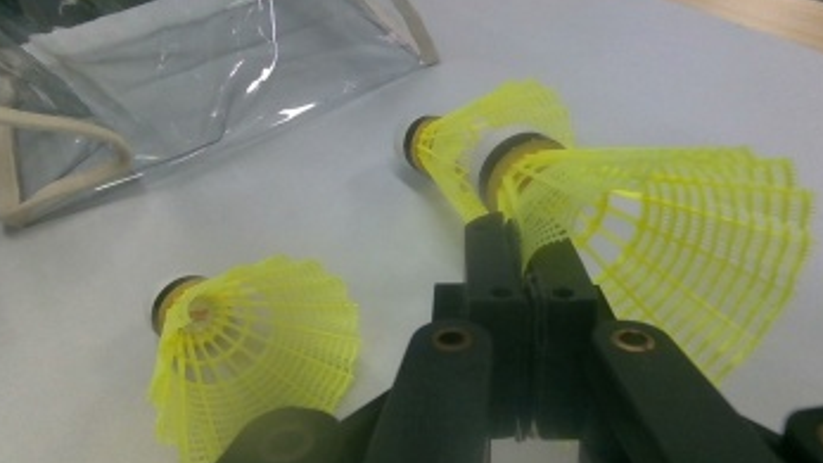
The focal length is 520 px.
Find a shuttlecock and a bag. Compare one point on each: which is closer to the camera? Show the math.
Shuttlecock: pixel (252, 326), depth ≈ 18.6 cm
Bag: pixel (162, 48), depth ≈ 37.6 cm
Depths: 18.6 < 37.6
Closer: shuttlecock
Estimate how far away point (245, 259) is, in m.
0.224
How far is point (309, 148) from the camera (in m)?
0.274
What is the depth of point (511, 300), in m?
0.080
